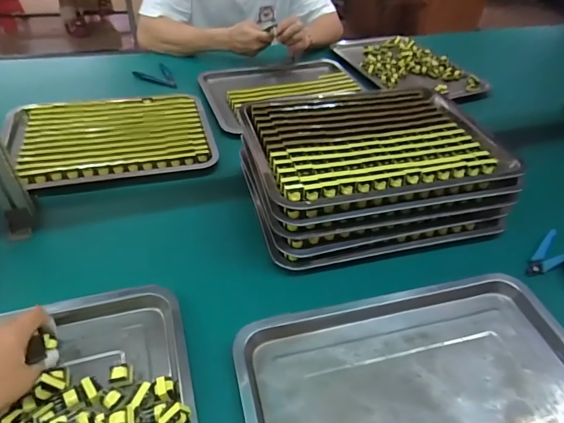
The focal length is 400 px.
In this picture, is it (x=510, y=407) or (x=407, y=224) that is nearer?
(x=510, y=407)

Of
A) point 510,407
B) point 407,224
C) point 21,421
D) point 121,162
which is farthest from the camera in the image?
point 121,162

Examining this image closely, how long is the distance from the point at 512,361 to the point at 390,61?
3.052ft

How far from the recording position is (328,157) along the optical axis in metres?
0.580

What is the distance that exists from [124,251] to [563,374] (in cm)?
69.2

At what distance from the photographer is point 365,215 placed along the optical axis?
0.567 meters

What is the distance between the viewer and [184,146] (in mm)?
764

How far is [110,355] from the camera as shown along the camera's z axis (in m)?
0.454

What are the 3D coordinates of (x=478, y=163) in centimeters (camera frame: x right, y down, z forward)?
(28.3, -6.9, 56.9)

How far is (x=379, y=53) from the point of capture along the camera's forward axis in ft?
3.960

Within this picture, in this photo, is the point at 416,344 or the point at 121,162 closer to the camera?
the point at 416,344

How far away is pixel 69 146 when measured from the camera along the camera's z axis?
29.40 inches

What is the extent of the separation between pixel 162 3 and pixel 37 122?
1.783ft

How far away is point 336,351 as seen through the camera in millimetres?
477

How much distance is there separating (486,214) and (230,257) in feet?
1.540

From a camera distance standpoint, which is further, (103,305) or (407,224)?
(407,224)

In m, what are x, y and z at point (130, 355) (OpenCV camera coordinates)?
(-0.177, 0.168, 0.462)

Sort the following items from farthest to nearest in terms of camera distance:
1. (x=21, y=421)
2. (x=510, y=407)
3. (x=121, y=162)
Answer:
(x=121, y=162)
(x=510, y=407)
(x=21, y=421)

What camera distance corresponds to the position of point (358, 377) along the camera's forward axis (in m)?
0.450

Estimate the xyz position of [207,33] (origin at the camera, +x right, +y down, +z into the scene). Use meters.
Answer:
(-0.202, -0.484, 1.075)

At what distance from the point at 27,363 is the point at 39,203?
34.2cm

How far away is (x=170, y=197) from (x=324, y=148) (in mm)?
333

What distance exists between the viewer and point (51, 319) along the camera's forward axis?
0.453 meters
